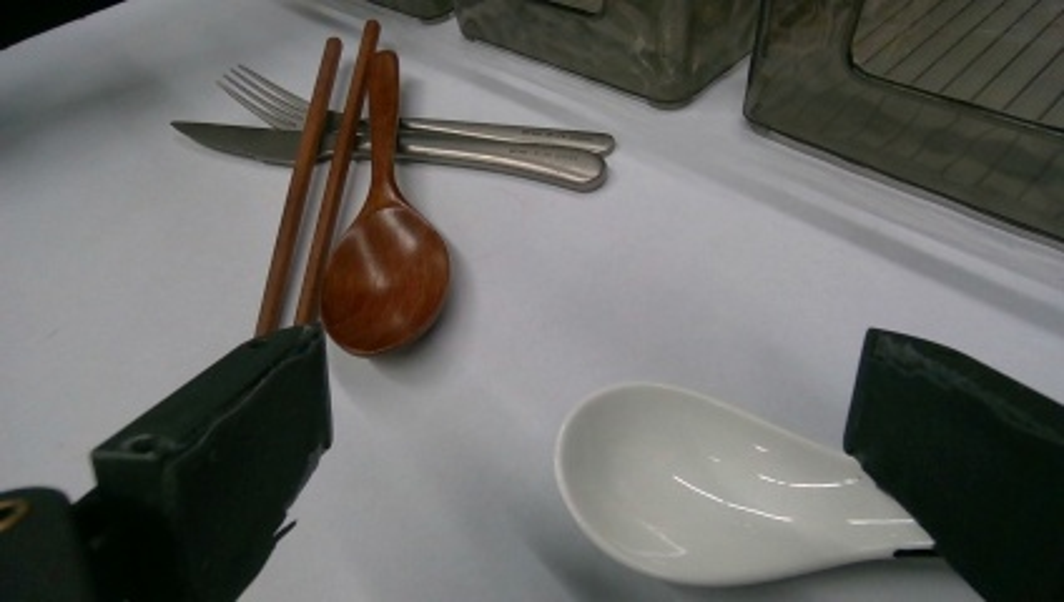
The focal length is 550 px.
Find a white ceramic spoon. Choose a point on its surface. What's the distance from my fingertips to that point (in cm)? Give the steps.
Where the fingertips would meet: pixel (574, 333), depth ≈ 11.2 cm
White ceramic spoon: pixel (711, 497), depth ≈ 11.7 cm
Ahead = object depth − fingertip depth = 11.7 − 11.2 = 0.5 cm
Right of the fingertips ≈ 3.0 cm
Down from the fingertips ≈ 3.6 cm
Total distance = √(ahead² + right² + down²) = √(0.5² + 3.0² + 3.6²) = 4.7 cm
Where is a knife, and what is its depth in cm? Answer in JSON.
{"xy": [570, 169], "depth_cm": 20.2}
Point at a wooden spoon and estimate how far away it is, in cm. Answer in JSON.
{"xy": [385, 282], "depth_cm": 16.7}
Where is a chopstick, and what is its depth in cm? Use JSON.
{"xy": [307, 307], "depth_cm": 18.0}
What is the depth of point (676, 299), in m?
0.161
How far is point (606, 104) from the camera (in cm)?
23.3
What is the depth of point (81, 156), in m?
0.292
